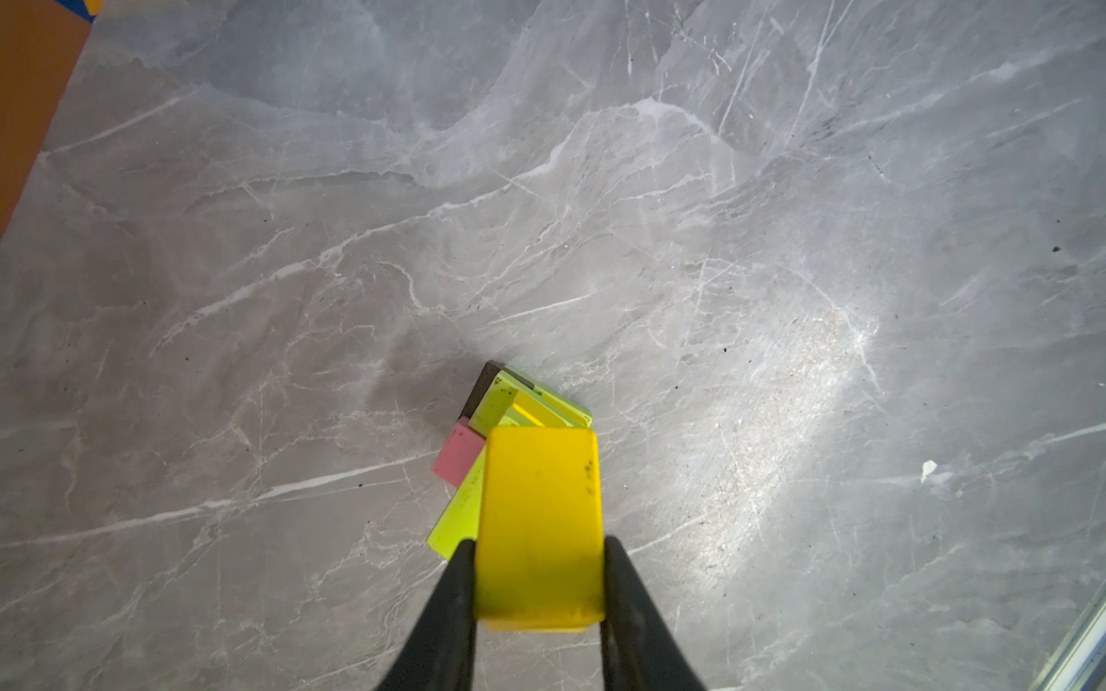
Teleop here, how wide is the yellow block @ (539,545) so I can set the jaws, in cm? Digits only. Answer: 2.8
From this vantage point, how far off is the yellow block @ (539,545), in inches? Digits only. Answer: 3.4
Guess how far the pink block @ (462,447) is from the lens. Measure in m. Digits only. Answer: 0.200
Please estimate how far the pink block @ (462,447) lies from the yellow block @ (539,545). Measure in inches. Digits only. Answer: 4.7
